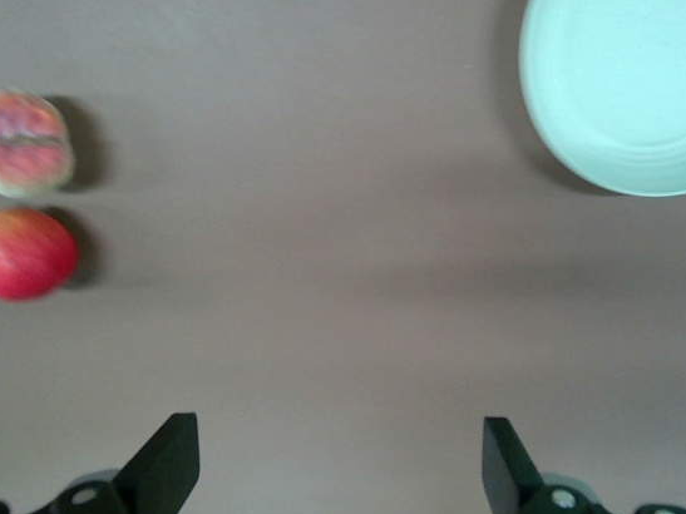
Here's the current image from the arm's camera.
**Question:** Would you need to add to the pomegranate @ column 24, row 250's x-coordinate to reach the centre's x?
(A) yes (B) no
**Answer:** A

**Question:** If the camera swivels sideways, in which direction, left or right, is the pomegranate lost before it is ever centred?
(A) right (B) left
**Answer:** A

